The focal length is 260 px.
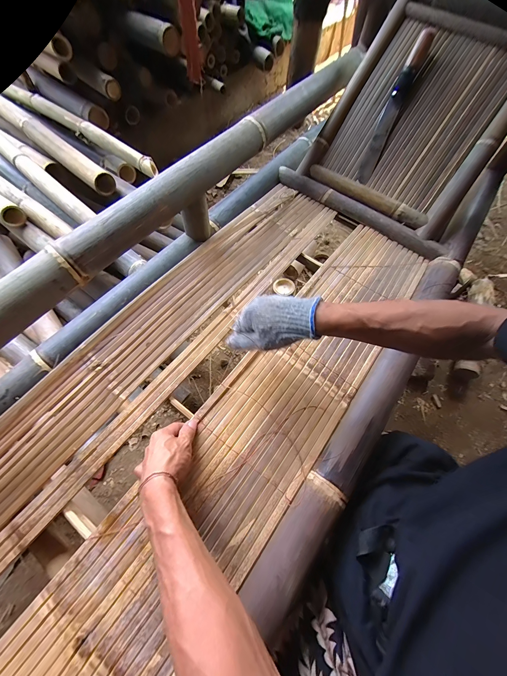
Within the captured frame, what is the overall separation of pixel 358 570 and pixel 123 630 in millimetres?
320

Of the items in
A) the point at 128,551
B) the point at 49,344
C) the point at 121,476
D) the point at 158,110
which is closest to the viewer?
the point at 128,551

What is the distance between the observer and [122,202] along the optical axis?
443 millimetres

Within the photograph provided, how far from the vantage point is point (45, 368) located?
469mm

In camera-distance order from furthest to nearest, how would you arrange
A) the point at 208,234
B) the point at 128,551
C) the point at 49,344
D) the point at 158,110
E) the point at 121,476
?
the point at 158,110
the point at 121,476
the point at 208,234
the point at 49,344
the point at 128,551

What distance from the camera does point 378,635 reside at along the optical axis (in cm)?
32.1

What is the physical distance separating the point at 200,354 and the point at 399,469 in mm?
387

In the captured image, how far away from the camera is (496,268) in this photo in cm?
107.7

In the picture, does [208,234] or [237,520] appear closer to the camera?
[237,520]

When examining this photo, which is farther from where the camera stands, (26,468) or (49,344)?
(49,344)

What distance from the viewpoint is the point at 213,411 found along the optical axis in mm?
456

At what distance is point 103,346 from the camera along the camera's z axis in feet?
1.644

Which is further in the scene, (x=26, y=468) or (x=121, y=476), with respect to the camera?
(x=121, y=476)

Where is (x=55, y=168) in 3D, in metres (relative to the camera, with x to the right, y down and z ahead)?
(-0.584, -0.499, 0.780)

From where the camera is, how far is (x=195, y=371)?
0.821 m

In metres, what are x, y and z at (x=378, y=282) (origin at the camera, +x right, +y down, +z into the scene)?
(0.283, -0.127, 0.602)

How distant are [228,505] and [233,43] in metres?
1.532

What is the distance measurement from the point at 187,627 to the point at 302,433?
0.277m

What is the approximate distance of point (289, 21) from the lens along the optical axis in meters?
1.132

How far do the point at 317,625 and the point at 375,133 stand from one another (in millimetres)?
993

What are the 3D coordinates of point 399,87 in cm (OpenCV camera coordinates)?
(34.5, -59.2, 62.7)

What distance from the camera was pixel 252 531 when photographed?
38.9 centimetres

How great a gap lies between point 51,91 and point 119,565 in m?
1.338
